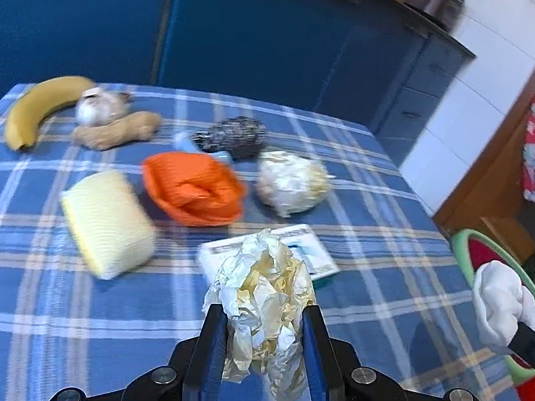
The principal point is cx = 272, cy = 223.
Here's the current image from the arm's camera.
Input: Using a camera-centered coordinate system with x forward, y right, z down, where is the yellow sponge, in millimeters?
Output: (189, -97, 2)
